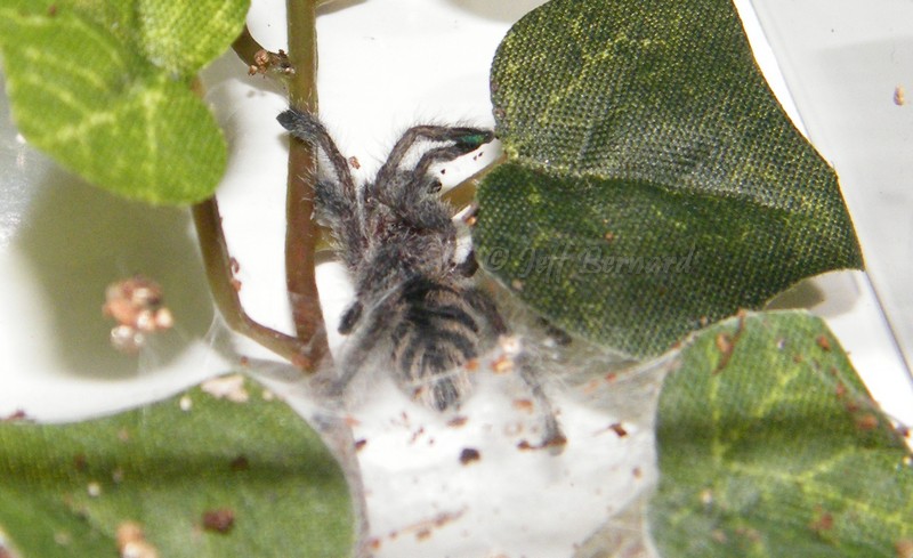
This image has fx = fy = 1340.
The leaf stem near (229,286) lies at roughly 91 mm from the camera.
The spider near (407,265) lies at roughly 100 mm from the camera.
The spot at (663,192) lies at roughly 90 mm from the camera.
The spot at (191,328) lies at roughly 96 mm from the camera.
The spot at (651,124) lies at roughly 91 mm from the camera.
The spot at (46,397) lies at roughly 99 mm from the camera.
